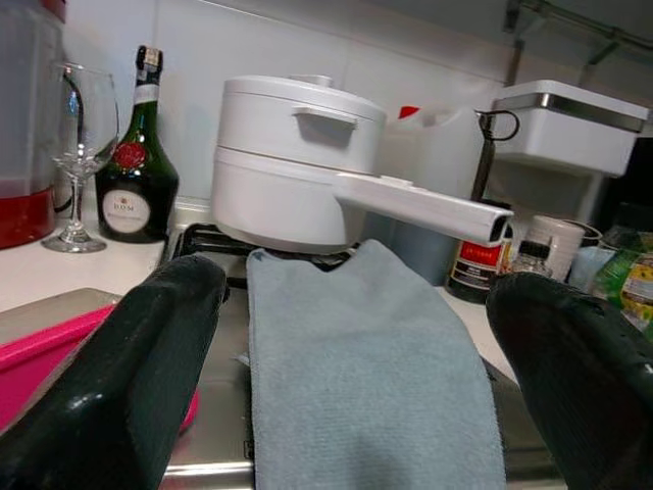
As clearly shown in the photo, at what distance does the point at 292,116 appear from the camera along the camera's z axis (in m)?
0.404

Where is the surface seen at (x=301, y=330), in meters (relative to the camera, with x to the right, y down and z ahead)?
(-0.015, 0.055, 0.251)

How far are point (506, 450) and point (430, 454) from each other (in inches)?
3.05

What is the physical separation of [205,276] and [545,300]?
0.072 m

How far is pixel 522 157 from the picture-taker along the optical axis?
2.257 feet

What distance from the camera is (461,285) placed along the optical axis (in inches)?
21.67

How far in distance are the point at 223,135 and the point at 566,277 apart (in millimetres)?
554

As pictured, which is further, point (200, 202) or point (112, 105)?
point (200, 202)

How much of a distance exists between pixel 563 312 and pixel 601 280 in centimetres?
50.1

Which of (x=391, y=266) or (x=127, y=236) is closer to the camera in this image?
(x=391, y=266)

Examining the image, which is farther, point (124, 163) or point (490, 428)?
point (124, 163)

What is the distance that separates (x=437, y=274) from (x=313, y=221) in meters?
0.237

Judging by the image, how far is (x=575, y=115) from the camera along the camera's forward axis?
26.03 inches

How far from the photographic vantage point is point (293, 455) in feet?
0.573

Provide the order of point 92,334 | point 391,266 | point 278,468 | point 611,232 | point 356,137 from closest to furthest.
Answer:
point 92,334 → point 278,468 → point 391,266 → point 356,137 → point 611,232

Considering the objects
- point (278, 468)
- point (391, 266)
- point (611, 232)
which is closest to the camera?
point (278, 468)

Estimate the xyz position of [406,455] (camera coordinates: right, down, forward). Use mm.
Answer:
(36, 96, 183)

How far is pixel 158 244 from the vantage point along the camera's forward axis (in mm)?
542

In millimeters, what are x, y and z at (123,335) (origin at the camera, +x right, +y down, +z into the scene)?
(-31, 15, 63)

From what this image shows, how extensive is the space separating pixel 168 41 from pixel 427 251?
47.5 cm

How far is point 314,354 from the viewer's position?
0.735 ft

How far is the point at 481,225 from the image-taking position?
334 mm

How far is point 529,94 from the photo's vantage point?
66.3cm
